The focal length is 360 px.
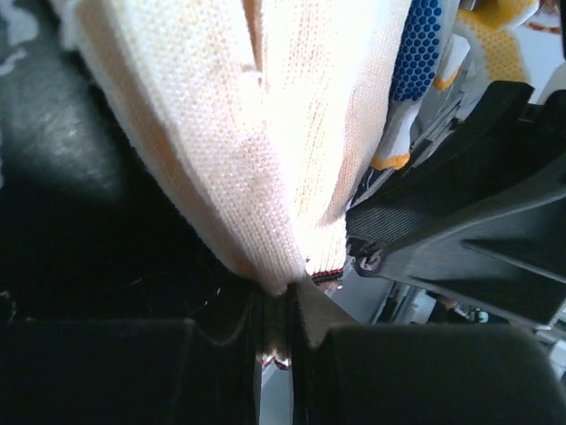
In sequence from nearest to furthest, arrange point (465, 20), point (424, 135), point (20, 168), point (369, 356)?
point (369, 356)
point (20, 168)
point (465, 20)
point (424, 135)

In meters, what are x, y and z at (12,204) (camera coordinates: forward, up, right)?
(0.063, 0.001, -0.049)

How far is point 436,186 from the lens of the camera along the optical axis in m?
0.184

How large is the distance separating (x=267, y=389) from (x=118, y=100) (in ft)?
0.828

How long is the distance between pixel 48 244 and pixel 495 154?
199mm

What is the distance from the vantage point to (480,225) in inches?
5.65

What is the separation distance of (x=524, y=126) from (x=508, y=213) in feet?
0.237

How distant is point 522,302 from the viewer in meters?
0.156

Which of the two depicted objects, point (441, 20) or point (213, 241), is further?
point (441, 20)

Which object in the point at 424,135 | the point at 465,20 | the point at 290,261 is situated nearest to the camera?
the point at 290,261

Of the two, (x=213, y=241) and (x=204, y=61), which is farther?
(x=213, y=241)

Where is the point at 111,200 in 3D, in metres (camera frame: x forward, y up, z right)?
(0.081, 0.003, -0.040)

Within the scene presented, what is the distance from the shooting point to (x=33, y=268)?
7.1 cm

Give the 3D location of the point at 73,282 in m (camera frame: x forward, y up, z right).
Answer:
(0.082, -0.016, -0.049)

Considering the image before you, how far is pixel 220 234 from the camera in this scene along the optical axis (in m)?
0.095

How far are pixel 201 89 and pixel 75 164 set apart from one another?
1.17 inches

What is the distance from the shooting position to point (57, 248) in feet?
0.244

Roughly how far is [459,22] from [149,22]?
10.17 inches

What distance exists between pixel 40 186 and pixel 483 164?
19.3 cm

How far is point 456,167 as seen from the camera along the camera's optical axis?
183 mm

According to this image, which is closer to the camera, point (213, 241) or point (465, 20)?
point (213, 241)

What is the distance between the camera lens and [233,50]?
7.5 centimetres

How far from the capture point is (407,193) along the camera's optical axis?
0.594 ft
